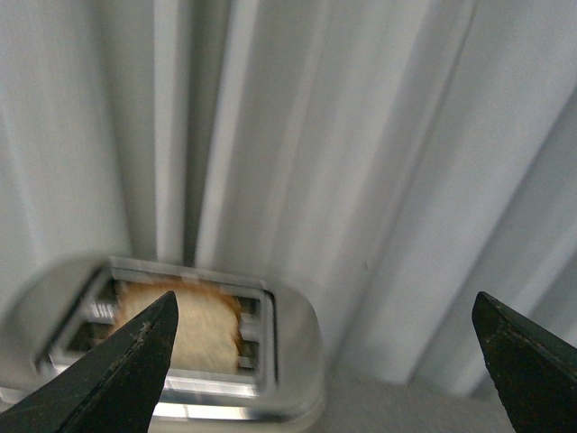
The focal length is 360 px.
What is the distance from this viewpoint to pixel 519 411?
0.082 meters

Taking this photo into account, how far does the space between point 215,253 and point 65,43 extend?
254 mm

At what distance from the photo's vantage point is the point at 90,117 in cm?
34.5

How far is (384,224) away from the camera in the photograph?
1.482 ft

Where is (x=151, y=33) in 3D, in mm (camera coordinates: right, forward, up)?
(-129, 335, 176)

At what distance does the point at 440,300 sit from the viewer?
45.3 cm

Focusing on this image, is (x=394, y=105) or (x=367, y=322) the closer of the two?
(x=394, y=105)

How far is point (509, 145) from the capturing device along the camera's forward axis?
13.77 inches

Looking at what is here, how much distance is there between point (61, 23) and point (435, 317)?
1.679 ft

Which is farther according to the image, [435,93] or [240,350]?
[435,93]

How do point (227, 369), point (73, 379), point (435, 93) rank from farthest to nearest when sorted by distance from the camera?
point (435, 93) → point (227, 369) → point (73, 379)

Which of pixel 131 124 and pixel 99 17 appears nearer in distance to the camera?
pixel 99 17

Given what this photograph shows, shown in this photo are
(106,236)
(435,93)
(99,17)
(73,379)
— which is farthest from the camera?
(106,236)

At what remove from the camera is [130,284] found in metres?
0.330

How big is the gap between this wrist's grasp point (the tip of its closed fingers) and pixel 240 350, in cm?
21.1

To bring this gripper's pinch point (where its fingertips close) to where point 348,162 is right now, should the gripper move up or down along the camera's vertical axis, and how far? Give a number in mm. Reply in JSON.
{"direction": "up", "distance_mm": 84}

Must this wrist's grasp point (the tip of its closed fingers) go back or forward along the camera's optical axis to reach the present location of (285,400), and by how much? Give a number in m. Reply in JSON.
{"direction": "forward", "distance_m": 0.158}

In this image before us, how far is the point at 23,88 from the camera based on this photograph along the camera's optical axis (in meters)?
0.315

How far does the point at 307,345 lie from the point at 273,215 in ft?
0.637

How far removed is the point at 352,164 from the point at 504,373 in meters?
0.307

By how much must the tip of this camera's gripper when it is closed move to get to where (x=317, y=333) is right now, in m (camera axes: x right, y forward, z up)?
(0.018, 0.225, -0.080)

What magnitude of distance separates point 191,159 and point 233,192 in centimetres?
6.0

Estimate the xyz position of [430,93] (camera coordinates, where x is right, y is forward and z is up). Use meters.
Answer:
(0.145, 0.365, 0.130)

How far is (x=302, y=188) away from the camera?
43.2 cm

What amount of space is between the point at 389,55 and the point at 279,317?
26.5 cm

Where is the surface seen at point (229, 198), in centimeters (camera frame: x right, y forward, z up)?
(-6.9, 41.4, 2.5)

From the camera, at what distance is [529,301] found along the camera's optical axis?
0.461m
